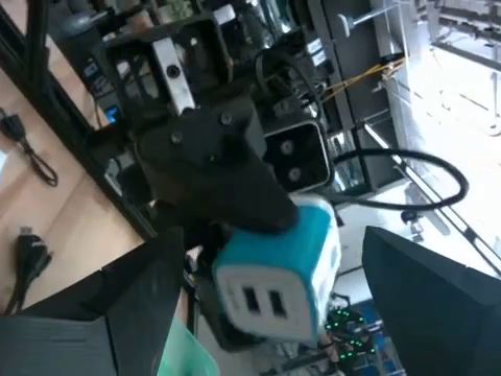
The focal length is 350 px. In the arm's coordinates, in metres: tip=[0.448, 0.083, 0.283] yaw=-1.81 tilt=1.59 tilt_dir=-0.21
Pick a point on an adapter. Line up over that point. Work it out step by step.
Adapter: pixel (281, 274)
Spot straight below the gripper: (282, 245)
Offset right in the picture ≈ 0.000 m
Offset up in the picture ≈ -0.016 m
Picture right, in the arm's axes = (cos(yaw), sin(yaw)) = (cos(-1.81), sin(-1.81)) = (-0.237, -0.972)
Picture up, in the arm's axes = (-sin(yaw), cos(yaw)) = (0.972, -0.237)
Move = offset right × picture right + offset up × picture up = 0.000 × (-0.237, -0.972) + (-0.016) × (0.972, -0.237) = (-0.016, 0.004) m
Target = tip + move = (0.448, 0.083) + (-0.016, 0.004) = (0.432, 0.087) m
Length of the move = √((-0.016)² + 0.004²) = 0.016 m
Lined up already (within 0.02 m)? 0.016 < 0.02, so yes
